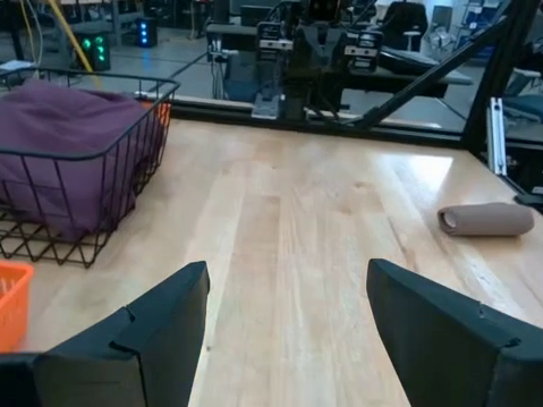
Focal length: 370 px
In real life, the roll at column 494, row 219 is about 11.1 centimeters long.
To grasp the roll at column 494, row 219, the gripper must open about 3.7 centimeters.
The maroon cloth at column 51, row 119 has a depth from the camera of 42.1 centimeters.
